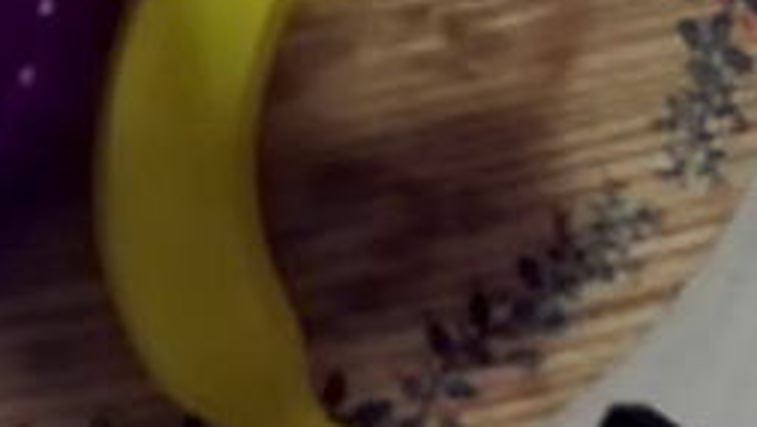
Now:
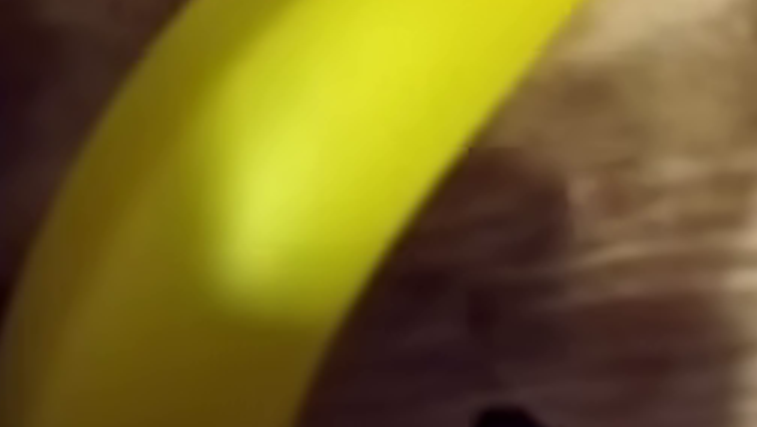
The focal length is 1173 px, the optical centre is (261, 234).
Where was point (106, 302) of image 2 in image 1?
out of view
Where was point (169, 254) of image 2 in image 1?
out of view
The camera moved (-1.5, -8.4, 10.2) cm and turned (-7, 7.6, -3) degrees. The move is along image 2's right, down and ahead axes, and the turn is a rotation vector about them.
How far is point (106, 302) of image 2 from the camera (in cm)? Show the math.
Same point in image 1: out of view, so can't triangulate
Depth: about 11.2 cm
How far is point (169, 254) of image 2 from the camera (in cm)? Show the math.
Same point in image 1: out of view, so can't triangulate
Depth: about 11.0 cm
